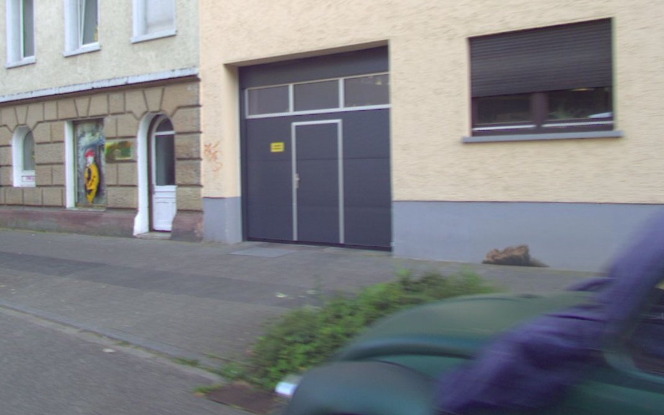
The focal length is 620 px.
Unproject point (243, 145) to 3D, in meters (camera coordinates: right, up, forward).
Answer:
(-1.59, 1.08, 10.86)

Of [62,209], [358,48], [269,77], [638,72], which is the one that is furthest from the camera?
[62,209]

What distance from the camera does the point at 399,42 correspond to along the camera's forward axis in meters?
8.79

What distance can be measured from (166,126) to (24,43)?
5228mm

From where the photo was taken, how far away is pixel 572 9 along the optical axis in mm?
7691

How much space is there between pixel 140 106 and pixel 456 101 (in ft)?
20.1

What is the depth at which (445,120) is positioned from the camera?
8.58 m

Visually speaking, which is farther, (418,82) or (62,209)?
(62,209)

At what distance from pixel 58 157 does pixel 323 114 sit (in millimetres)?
6489

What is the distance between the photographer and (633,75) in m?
7.47

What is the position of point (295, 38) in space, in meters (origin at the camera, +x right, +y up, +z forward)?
(-0.59, 2.60, 9.66)

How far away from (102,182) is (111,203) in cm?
80

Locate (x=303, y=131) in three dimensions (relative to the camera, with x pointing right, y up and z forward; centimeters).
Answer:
(-50, 124, 1030)

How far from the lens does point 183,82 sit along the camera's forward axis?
10970 mm

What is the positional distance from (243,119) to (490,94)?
446 centimetres

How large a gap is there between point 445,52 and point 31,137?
10.2 metres

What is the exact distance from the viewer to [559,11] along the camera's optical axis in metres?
7.81

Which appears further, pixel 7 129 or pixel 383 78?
pixel 7 129

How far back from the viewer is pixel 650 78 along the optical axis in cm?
739

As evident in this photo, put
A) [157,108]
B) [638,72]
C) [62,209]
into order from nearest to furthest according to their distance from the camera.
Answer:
[638,72], [157,108], [62,209]

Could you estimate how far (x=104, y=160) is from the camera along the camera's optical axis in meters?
12.2

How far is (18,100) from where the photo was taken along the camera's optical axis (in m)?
13.3

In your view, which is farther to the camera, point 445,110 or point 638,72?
point 445,110
